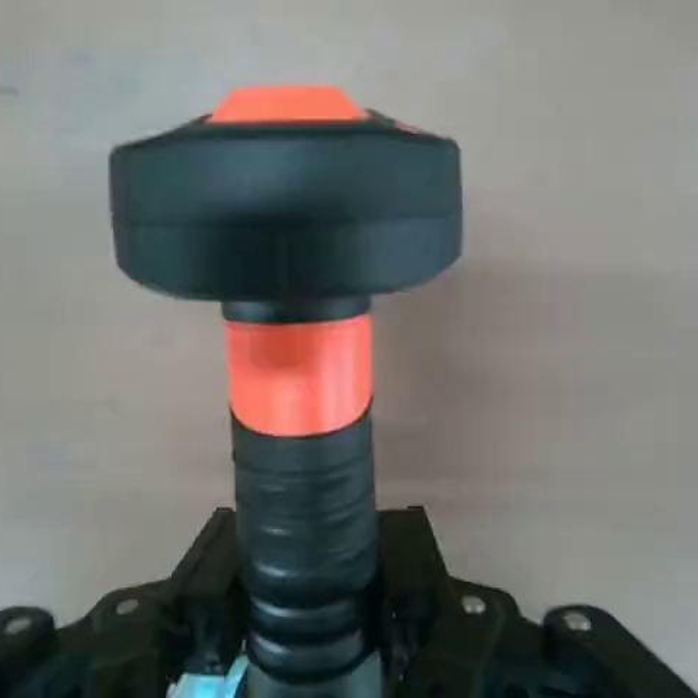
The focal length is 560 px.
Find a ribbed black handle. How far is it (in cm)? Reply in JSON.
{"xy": [304, 490], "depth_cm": 9.9}
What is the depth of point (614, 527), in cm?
33.2
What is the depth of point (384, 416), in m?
0.311
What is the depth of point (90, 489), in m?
0.322
